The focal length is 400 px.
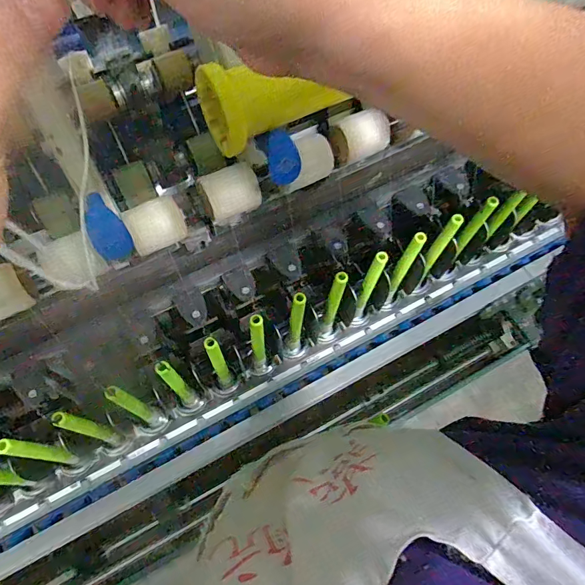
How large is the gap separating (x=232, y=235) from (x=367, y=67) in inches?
14.53

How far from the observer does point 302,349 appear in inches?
29.81

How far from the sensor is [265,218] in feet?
1.65

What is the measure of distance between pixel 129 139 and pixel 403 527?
372 millimetres

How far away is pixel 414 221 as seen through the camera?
639 mm

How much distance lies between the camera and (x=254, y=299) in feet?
1.81

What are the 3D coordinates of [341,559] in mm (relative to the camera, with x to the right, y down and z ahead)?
(29, 156, 225)

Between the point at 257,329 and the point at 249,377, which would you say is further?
the point at 249,377

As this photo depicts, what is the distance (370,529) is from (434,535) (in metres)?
0.04

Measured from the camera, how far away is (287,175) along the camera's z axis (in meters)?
0.31

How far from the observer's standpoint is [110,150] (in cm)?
36.5

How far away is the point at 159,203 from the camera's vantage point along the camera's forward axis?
0.33 meters

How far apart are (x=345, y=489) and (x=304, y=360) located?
0.47 meters

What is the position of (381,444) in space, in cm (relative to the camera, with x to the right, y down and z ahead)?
(6.9, 12.0, 31.4)

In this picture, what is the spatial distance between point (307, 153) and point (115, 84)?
0.17 metres

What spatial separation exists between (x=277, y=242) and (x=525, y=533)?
398mm

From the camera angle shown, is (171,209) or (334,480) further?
(171,209)

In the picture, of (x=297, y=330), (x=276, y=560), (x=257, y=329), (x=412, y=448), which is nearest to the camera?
(x=276, y=560)

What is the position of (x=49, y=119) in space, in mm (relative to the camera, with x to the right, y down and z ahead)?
(-165, -117, 275)

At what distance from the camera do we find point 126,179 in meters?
0.37

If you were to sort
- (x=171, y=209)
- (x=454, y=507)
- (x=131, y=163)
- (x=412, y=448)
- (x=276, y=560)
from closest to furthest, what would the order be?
(x=454, y=507) < (x=276, y=560) < (x=412, y=448) < (x=171, y=209) < (x=131, y=163)

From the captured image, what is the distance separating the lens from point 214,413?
2.275 feet

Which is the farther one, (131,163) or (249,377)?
(249,377)
